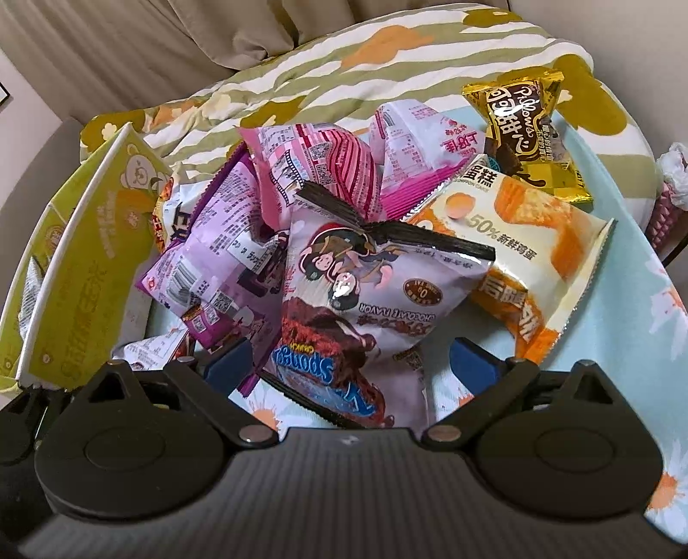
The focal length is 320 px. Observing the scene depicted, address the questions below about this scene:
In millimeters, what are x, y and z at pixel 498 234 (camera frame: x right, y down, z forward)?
(71, -15, 139)

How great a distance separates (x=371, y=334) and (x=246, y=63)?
4.151ft

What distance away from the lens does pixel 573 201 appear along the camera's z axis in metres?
0.169

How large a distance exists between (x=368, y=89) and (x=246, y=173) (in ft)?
1.942

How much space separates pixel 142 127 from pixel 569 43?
4.622 feet

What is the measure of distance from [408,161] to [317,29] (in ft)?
3.987

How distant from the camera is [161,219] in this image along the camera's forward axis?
0.228m

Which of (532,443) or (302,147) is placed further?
(302,147)

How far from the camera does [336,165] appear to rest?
200mm

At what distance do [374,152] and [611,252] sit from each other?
0.562ft

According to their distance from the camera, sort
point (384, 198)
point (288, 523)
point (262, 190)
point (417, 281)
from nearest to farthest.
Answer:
point (288, 523) → point (417, 281) → point (262, 190) → point (384, 198)

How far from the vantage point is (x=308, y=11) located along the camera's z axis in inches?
37.38

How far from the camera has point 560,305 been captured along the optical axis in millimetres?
130

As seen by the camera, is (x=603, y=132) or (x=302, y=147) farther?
(x=603, y=132)

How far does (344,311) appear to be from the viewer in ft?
0.417

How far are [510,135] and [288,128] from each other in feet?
0.527

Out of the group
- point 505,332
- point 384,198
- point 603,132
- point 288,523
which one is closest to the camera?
point 288,523

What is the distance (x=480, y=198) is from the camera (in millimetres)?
151

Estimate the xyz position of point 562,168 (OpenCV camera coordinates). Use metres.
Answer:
(0.141, -0.065, 0.170)

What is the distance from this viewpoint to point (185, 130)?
932mm

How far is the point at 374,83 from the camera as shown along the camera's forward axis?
2.194 feet

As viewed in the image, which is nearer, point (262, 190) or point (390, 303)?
point (390, 303)

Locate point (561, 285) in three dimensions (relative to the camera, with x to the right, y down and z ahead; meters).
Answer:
(0.102, 0.009, 0.128)
